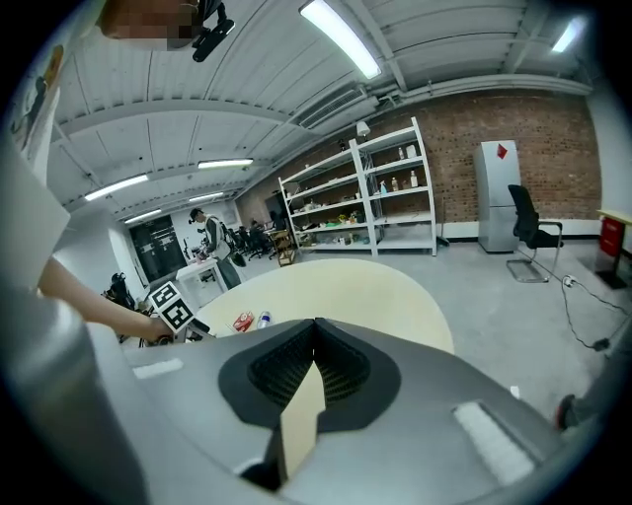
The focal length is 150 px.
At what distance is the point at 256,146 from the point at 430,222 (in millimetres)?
4020

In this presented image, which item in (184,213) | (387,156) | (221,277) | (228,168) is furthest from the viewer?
(184,213)

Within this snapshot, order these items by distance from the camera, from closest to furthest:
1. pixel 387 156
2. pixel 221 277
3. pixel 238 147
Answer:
pixel 221 277 < pixel 387 156 < pixel 238 147

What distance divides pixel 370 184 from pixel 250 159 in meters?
2.628

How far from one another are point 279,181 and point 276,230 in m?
1.554

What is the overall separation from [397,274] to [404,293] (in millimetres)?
118

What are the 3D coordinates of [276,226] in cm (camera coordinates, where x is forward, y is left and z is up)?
(443.0, 121.1, 64.2)

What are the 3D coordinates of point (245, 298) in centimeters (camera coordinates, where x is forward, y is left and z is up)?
(65.0, 33.9, -24.1)

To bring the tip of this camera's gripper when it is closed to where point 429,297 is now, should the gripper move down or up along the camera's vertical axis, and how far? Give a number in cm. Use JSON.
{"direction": "down", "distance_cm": 9.1}

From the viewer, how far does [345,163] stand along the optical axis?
286.3 cm

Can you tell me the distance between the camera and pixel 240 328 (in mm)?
429

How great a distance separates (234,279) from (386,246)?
257.1cm

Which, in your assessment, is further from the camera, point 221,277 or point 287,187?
point 287,187

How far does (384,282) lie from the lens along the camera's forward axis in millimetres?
508

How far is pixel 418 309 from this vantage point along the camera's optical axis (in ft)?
1.114

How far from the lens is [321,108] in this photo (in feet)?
6.363

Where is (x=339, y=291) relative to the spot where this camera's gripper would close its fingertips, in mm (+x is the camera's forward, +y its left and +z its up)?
(430, -89, -109)

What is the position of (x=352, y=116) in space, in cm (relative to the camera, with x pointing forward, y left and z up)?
(218.4, -63.8, 238.5)

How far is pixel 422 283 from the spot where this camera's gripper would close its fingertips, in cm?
194.7

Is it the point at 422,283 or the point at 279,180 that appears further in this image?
the point at 279,180

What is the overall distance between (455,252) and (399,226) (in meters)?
1.132

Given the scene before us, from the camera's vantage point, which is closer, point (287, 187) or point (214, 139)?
point (214, 139)

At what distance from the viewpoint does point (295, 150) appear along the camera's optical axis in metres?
3.455

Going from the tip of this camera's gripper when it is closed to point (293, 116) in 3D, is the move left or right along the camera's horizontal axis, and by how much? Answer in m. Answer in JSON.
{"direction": "left", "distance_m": 0.381}

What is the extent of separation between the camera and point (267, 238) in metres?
4.726

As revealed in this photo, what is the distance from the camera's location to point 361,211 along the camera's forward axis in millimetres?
2993

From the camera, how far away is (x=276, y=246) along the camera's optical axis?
3.333 metres
